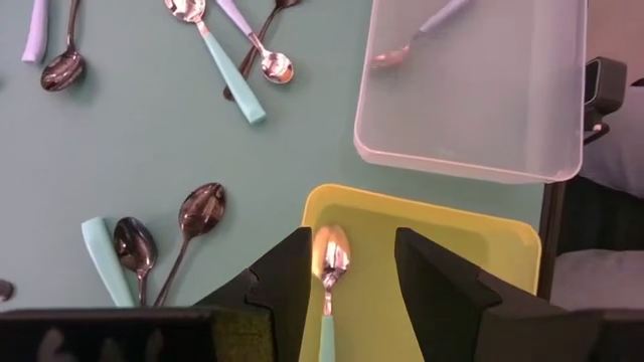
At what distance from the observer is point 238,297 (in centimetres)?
6.2

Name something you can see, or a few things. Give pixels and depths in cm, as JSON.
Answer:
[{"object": "yellow tray", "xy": [453, 241], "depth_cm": 31.1}, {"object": "teal-handled spoon", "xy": [331, 263], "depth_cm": 29.5}]

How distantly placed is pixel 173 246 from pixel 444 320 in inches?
11.65

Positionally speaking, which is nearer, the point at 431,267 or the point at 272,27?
the point at 431,267

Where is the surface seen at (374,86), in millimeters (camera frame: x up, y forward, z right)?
(100, 337, 52)

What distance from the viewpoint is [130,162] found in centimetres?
32.4

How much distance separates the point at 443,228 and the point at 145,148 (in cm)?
30.5

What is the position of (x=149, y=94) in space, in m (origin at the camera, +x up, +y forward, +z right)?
(0.093, 0.335, -0.181)

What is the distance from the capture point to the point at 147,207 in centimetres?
31.7

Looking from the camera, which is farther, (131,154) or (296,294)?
(131,154)

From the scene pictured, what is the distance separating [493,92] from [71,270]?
45.5cm

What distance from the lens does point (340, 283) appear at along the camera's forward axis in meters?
0.303

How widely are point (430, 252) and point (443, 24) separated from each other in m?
0.340

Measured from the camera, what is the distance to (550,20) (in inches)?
13.76

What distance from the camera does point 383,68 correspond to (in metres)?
0.340

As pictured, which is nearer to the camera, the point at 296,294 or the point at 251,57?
the point at 296,294

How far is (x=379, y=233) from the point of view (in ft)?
1.024

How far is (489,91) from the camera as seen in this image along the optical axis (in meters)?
0.338
